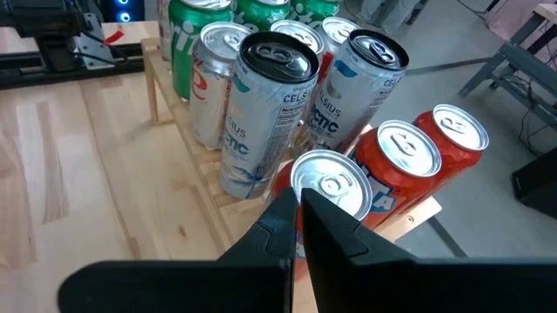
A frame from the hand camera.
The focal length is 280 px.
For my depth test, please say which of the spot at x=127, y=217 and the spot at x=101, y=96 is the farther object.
spot at x=101, y=96
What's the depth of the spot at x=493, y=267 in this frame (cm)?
3.5
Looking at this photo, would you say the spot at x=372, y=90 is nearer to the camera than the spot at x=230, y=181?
Yes
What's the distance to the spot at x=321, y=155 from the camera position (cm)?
18.8
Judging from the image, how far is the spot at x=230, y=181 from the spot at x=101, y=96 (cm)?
40.8
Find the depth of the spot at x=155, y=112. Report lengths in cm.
49.7
